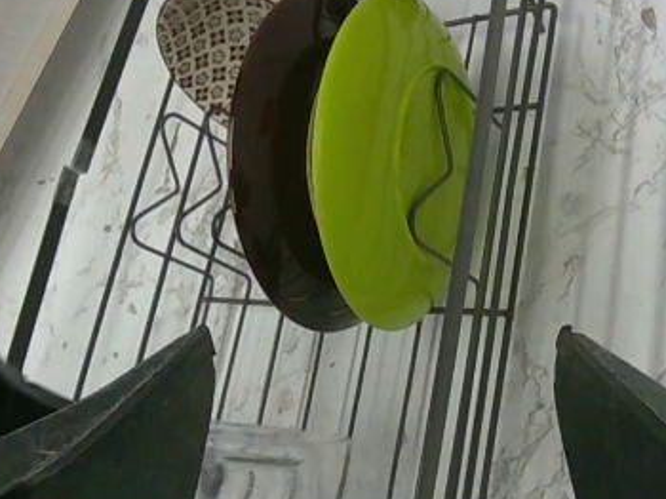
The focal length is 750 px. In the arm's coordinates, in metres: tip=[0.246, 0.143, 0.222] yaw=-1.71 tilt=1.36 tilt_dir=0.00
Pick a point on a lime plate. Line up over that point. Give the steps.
Lime plate: pixel (387, 160)
Spot straight below the gripper: (658, 481)
Gap right in the image ≈ -0.054 m
Gap up in the image ≈ 0.110 m
Image right, in the arm's axes = (cos(yaw), sin(yaw)) = (cos(-1.71), sin(-1.71)) = (-0.139, -0.990)
Image up, in the arm's axes = (-sin(yaw), cos(yaw)) = (0.990, -0.139)
Move = gap right * image right + gap up * image up = -0.054 * (-0.139, -0.990) + 0.110 * (0.990, -0.139) = (0.116, 0.038) m
Goal = tip + move = (0.246, 0.143) + (0.116, 0.038) = (0.362, 0.181) m
Length of the move = sqrt(0.116^2 + 0.038^2) = 0.122 m
Lined up before moving (within 0.02 m)? 0.122 >= 0.02, so no
